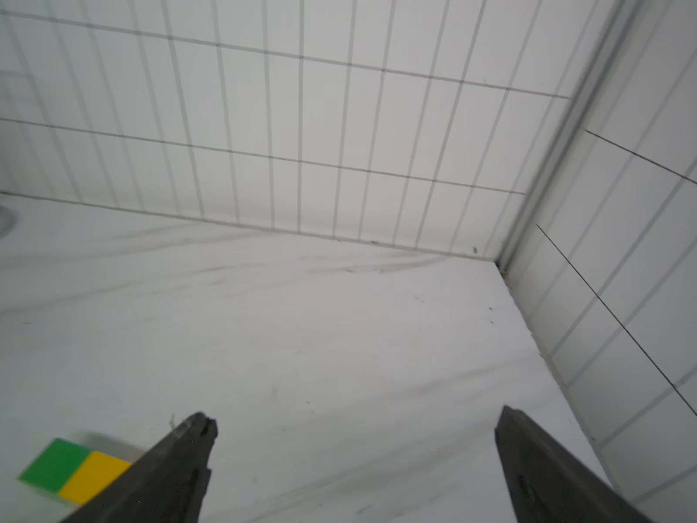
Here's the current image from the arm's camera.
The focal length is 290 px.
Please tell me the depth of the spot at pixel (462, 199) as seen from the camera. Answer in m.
0.535 metres, roughly.

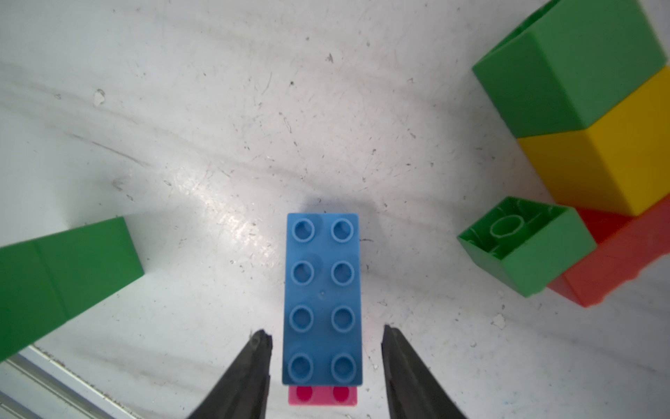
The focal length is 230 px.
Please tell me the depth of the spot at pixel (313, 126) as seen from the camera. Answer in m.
0.114 metres, roughly.

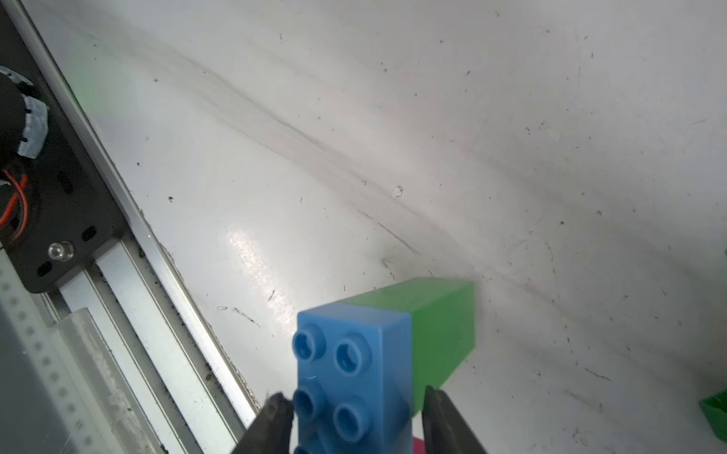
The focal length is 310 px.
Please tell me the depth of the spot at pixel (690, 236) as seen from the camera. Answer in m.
0.179 metres, roughly.

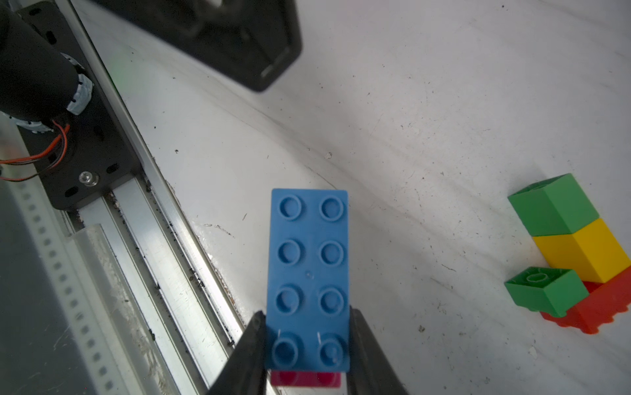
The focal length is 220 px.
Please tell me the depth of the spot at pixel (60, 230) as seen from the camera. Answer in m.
0.183 metres, roughly.

